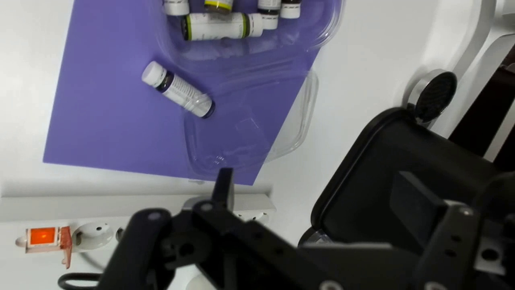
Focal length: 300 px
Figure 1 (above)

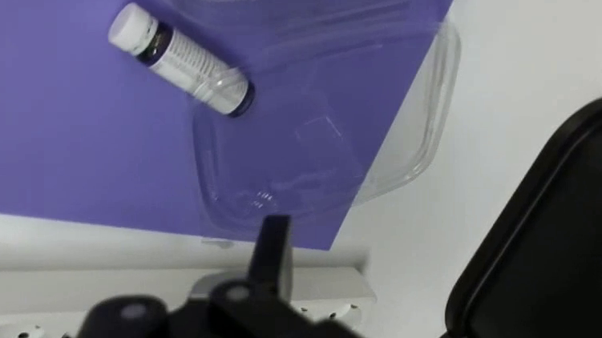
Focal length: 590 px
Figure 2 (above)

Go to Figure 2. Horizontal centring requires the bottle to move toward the right.
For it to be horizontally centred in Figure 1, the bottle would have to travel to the right.
